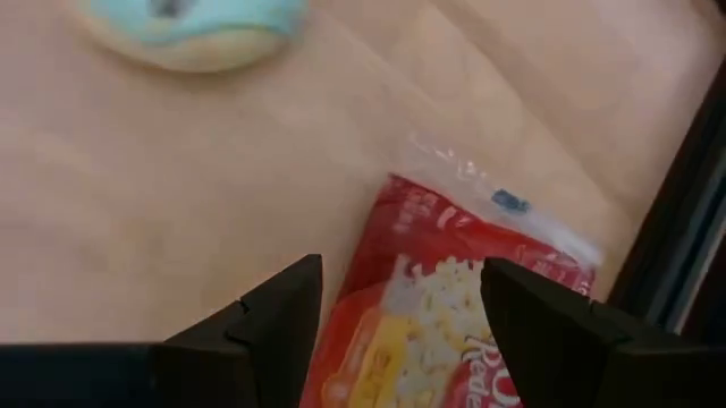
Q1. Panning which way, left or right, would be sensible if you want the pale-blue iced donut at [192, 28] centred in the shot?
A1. Left.

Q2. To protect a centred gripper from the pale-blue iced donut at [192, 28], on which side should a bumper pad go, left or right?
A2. Left.

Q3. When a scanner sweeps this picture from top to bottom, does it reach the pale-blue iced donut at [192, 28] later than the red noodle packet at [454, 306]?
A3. No.

